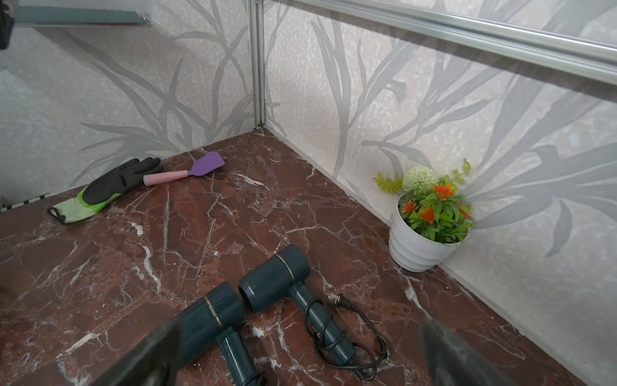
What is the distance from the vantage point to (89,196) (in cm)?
54.4

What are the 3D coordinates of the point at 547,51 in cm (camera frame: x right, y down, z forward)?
(29.2, -16.1, 30.9)

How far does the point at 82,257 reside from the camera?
459mm

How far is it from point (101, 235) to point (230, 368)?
394mm

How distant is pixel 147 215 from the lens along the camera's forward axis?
544mm

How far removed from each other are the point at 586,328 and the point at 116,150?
3.532 ft

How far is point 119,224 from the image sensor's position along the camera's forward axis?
52.1 cm

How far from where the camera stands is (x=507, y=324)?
0.46 meters

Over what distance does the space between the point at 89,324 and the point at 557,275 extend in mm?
762

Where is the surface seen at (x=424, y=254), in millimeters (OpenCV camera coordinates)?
(210, 104, 450)

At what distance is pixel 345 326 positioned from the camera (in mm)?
423

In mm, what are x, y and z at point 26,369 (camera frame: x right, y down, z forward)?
(-405, 236, 333)

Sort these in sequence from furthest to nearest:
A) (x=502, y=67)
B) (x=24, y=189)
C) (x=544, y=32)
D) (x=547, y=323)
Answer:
(x=24, y=189), (x=547, y=323), (x=502, y=67), (x=544, y=32)

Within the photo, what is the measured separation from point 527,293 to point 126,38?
988 millimetres

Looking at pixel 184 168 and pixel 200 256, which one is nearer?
pixel 200 256

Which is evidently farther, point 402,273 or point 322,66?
point 322,66

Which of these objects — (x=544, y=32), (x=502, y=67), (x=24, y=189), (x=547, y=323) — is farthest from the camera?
(x=24, y=189)

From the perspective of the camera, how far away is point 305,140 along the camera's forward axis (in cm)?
78.1

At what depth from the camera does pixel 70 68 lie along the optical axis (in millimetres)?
531

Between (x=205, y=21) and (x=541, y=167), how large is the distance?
2.636 feet

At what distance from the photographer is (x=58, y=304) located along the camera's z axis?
39.6cm

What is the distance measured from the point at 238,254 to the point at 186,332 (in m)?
0.18

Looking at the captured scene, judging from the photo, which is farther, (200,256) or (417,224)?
(200,256)
